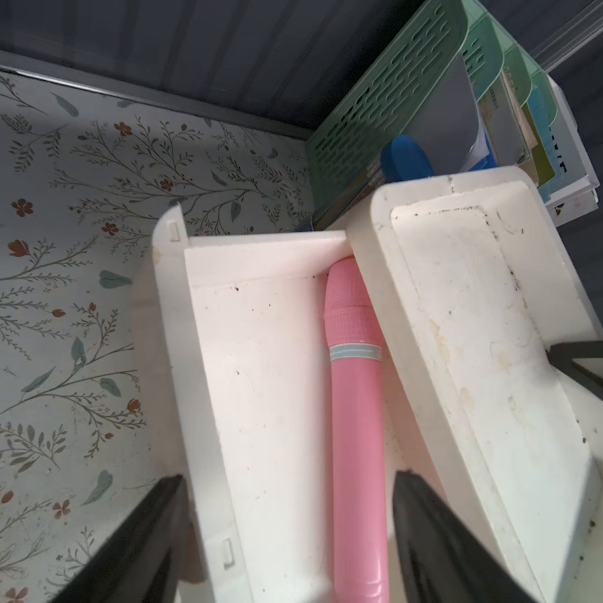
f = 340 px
[request] lateral offset of the pink microphone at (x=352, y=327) from the end effector's fingertips.
a: left: 44 millimetres
b: right: 44 millimetres
[reply] b
[request] How far is the pink microphone in front of your fingers, counting only the direction they point?
a: 131 millimetres
b: 256 millimetres
[reply] a
